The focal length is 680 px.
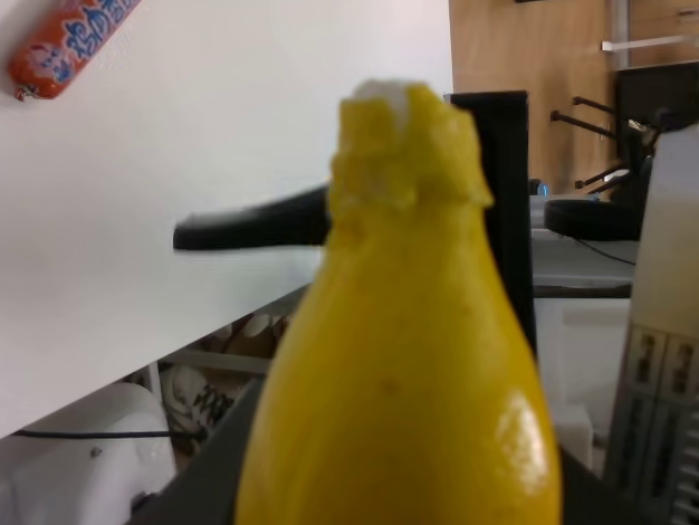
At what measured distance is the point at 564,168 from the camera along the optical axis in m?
5.06

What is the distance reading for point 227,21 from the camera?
0.48 metres

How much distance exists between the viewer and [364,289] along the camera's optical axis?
0.250 ft

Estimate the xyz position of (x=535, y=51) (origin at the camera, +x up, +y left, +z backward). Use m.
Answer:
(1.358, -1.199, -4.433)

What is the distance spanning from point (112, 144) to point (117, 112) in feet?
0.06

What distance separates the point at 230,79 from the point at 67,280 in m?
0.20

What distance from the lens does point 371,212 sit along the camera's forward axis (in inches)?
3.10

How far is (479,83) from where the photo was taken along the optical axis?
3.61 meters

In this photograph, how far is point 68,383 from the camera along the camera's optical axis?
37.5 centimetres

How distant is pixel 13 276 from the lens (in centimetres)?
34.5

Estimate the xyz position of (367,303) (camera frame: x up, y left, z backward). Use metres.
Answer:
(-0.005, -0.002, -0.075)

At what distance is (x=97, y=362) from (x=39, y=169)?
0.367 feet

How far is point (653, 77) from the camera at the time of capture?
17.052 feet

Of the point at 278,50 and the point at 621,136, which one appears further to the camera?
the point at 621,136

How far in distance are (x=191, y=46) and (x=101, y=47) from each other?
0.10 m

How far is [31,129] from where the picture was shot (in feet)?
1.16

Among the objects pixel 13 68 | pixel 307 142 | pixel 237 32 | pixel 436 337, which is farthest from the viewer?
pixel 307 142

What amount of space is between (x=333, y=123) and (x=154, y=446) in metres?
0.33

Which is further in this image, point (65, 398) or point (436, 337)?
point (65, 398)

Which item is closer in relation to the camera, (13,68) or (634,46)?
(13,68)

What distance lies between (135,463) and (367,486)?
56.3 cm

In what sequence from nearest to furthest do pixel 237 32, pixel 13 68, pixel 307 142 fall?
pixel 13 68 < pixel 237 32 < pixel 307 142

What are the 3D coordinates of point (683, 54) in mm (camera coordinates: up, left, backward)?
(1594, -2557, -5261)
